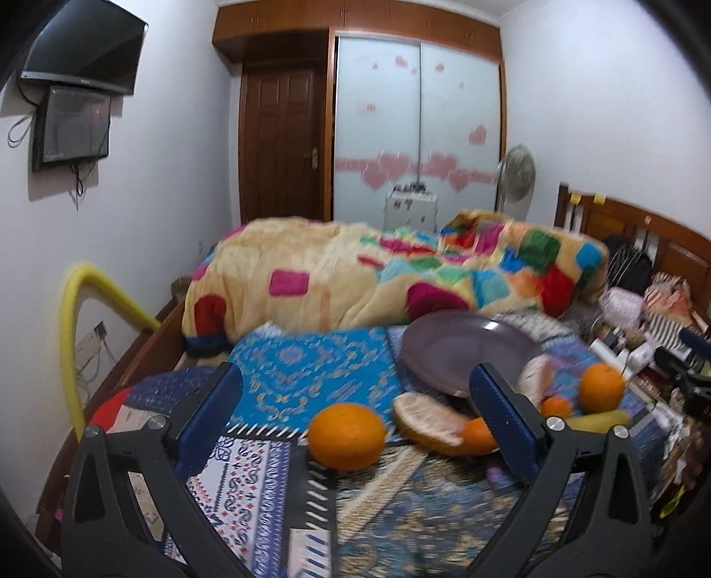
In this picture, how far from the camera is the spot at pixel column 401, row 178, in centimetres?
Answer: 203.3
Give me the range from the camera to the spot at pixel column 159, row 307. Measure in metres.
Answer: 1.291
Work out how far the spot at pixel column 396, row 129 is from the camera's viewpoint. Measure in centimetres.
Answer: 187.6
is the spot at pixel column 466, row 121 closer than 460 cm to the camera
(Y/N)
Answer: Y.
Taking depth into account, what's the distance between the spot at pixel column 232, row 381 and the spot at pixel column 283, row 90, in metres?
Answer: 2.914
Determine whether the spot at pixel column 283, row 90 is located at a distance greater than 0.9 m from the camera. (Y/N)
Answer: Y.
